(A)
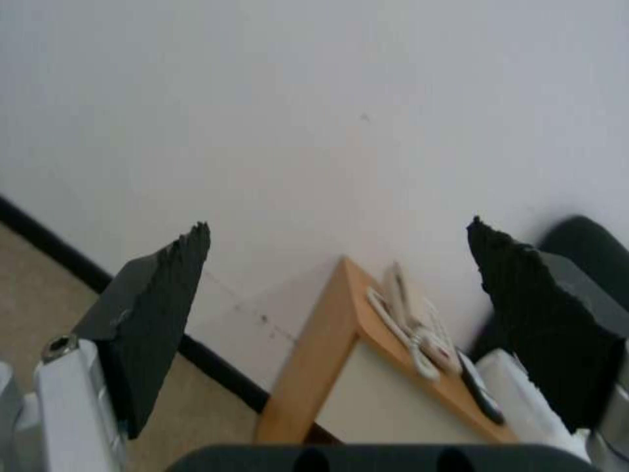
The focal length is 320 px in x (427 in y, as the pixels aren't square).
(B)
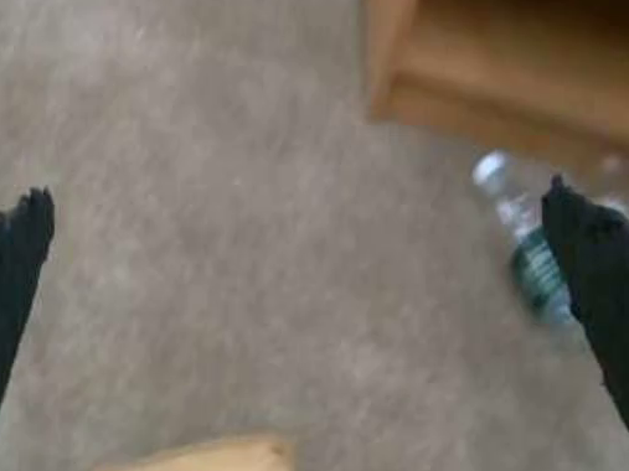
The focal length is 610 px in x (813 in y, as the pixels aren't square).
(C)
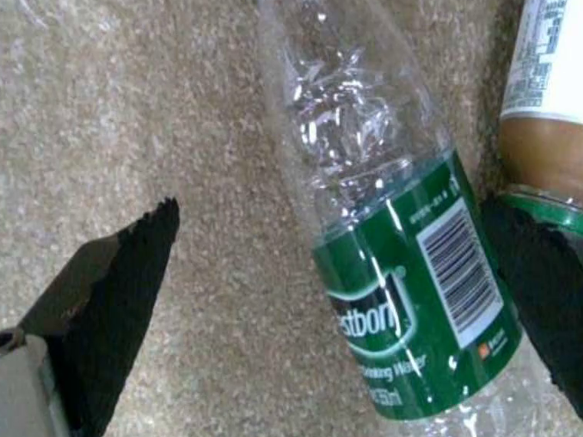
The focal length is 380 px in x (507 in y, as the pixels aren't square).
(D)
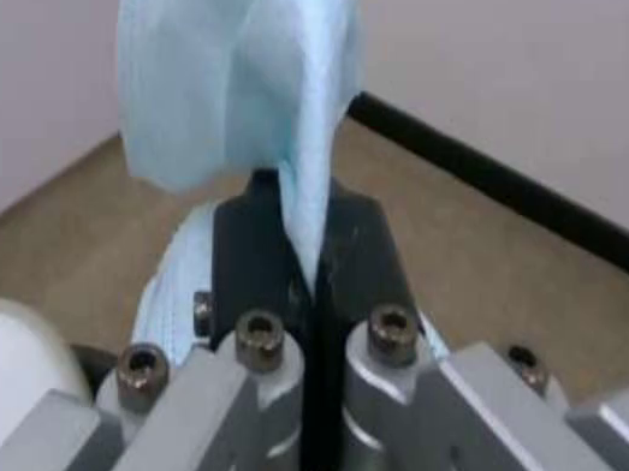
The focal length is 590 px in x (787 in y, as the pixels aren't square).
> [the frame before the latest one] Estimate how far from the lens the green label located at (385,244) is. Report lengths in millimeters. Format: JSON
{"result_mm": 120}
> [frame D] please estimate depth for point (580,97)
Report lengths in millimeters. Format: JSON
{"result_mm": 906}
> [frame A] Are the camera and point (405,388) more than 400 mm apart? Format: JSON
{"result": true}
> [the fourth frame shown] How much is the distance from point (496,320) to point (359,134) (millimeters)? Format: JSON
{"result_mm": 386}
